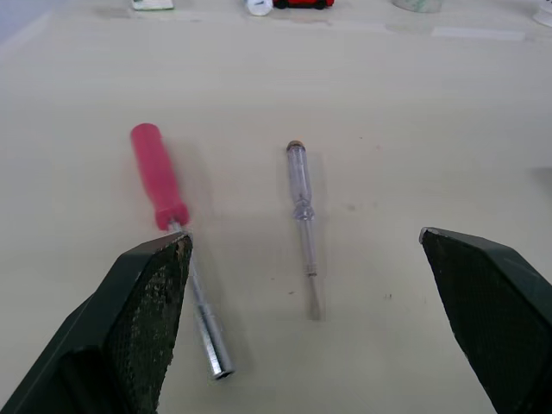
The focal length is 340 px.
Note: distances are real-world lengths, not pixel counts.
the spot at pixel x=319, y=170 → the spot at pixel x=463, y=316 length	6.3 in.
distance the spot at pixel x=137, y=253 to the spot at pixel x=305, y=165	6.8 in.
less depth (the spot at pixel x=319, y=170 vs the spot at pixel x=463, y=316)	The spot at pixel x=463, y=316.
lens-to-spot at pixel x=305, y=165 distance	9.3 in.
the spot at pixel x=471, y=247 z distance from camera	3.1 in.
farthest of the spot at pixel x=137, y=253 and the spot at pixel x=136, y=17	The spot at pixel x=136, y=17.
the spot at pixel x=179, y=227 depth from viewpoint	7.4 in.
